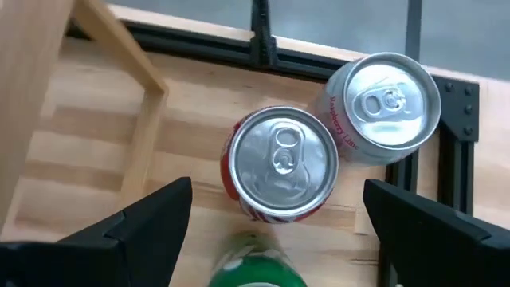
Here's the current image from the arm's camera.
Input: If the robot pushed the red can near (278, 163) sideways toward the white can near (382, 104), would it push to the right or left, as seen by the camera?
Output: right
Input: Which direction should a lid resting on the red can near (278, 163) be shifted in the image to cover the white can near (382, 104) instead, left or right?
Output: right
